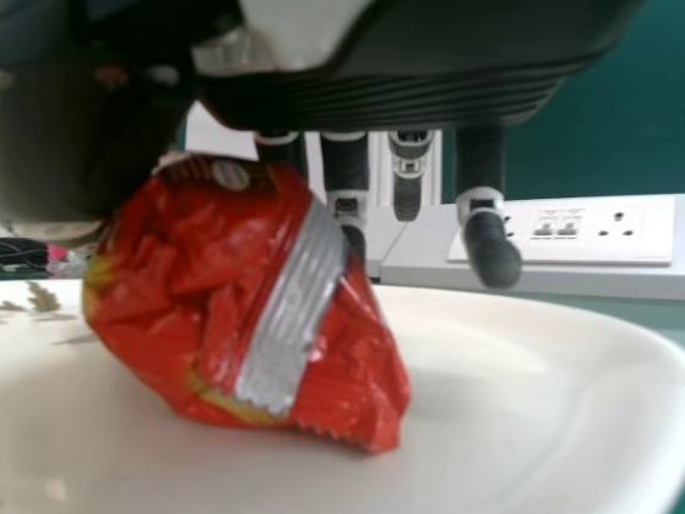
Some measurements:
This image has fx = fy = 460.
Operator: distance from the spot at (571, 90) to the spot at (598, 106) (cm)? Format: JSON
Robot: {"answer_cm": 4}
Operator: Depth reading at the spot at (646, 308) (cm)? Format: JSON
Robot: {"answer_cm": 29}
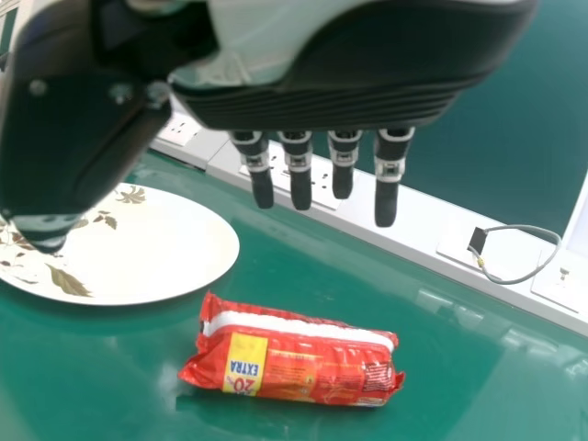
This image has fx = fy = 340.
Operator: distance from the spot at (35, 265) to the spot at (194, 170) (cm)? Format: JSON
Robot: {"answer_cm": 46}
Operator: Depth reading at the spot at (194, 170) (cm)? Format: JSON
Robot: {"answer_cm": 68}
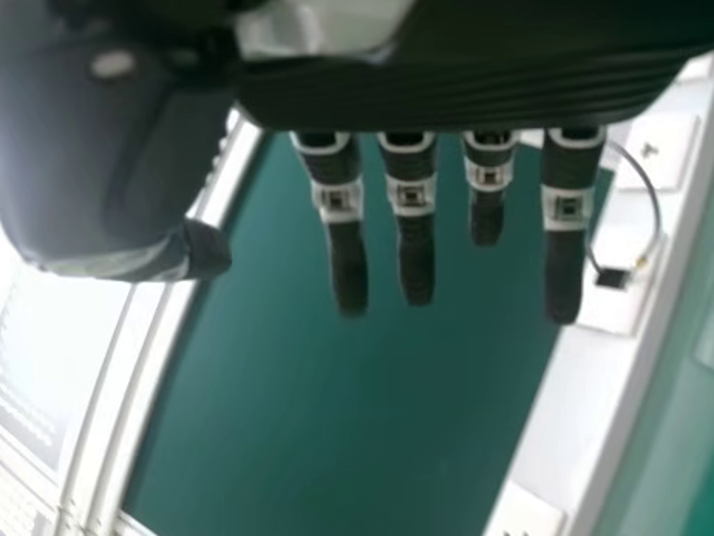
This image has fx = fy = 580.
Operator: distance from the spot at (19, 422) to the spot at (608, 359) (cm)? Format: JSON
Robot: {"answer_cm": 94}
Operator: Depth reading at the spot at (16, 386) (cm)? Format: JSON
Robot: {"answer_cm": 94}
